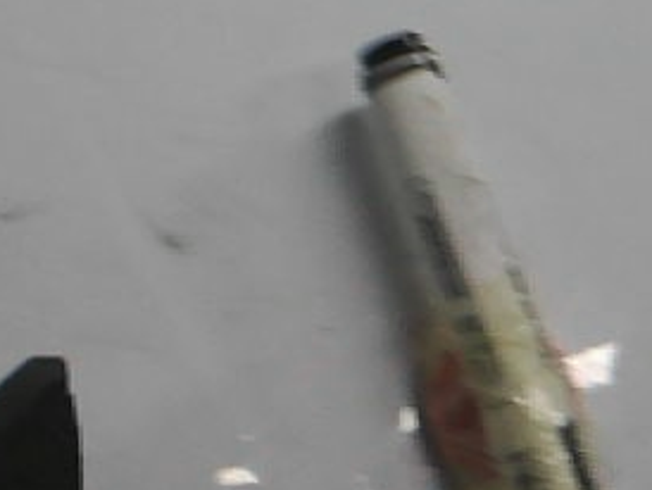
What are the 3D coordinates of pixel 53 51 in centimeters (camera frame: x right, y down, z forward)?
(-5.4, -3.9, 23.5)

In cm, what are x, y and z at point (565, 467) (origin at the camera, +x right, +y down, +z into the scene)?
(4.3, 4.0, 21.7)

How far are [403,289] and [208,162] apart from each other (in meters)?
0.05

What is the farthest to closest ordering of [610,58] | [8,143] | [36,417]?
[610,58]
[8,143]
[36,417]

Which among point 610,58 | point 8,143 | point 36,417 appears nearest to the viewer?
point 36,417

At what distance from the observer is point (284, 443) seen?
23.4 cm

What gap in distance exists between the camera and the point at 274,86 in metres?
0.24

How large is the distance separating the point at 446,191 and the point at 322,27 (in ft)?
0.16

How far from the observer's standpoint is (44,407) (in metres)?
0.10

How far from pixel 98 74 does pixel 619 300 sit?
4.62 inches

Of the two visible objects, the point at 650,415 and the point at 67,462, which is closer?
the point at 67,462

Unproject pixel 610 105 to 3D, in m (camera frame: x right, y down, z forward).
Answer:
(0.062, -0.030, 0.252)

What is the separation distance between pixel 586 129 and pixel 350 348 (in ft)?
0.23

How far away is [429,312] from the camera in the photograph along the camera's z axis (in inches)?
9.21

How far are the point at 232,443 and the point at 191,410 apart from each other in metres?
0.01

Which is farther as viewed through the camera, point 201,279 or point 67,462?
point 201,279

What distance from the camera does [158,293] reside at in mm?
233

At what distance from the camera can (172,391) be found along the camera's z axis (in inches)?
9.13

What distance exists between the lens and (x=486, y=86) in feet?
0.81

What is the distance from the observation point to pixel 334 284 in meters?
0.24

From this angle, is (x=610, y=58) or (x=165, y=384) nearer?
(x=165, y=384)

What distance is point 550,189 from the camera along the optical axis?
0.25 metres

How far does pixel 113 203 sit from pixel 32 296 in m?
0.02
